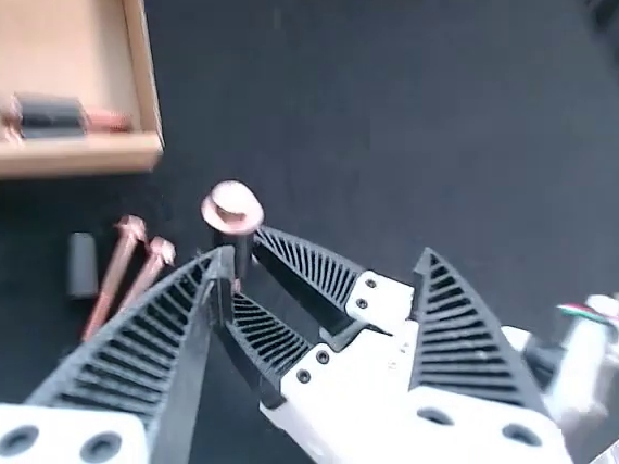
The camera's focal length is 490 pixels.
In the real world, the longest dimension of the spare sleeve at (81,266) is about 40 millimeters.
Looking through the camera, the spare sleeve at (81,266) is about 293 millimeters away.
